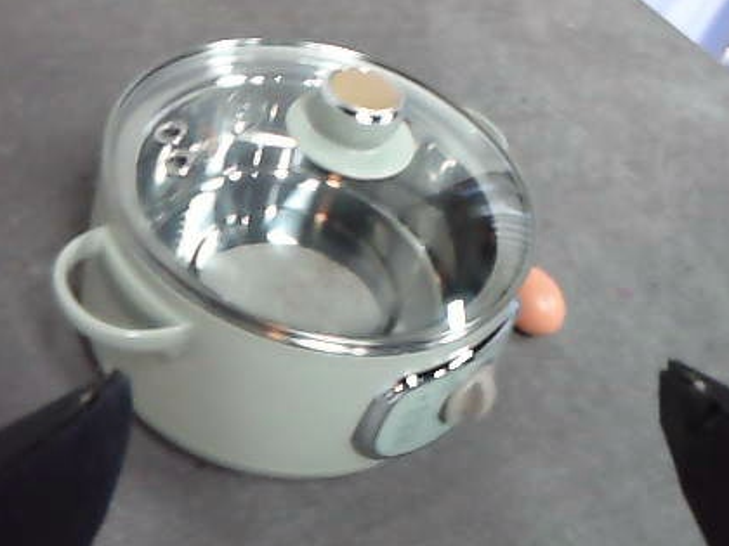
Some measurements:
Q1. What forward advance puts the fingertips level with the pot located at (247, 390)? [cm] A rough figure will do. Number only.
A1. 20

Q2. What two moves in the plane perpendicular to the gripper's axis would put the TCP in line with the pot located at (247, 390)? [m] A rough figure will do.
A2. 0.07 to the left, then 0.13 down

